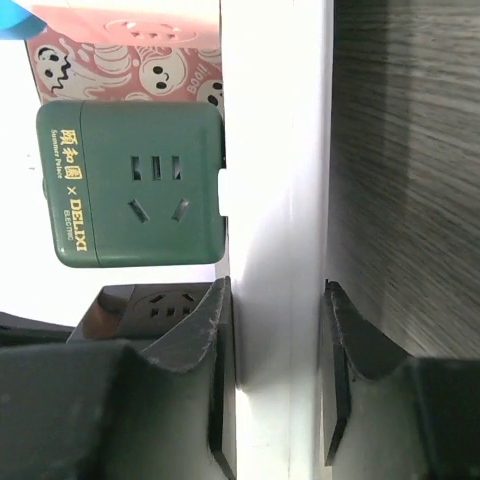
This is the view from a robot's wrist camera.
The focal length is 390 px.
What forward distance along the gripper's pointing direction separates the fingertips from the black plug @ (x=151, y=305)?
About 1.1 centimetres
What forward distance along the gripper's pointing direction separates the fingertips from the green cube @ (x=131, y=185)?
About 2.2 centimetres
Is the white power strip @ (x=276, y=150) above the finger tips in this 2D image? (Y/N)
Y
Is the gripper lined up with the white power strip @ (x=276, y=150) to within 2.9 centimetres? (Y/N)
N
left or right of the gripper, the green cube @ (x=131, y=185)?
Left
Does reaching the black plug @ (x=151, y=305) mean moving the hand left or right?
Left
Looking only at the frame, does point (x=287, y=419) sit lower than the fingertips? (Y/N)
Y
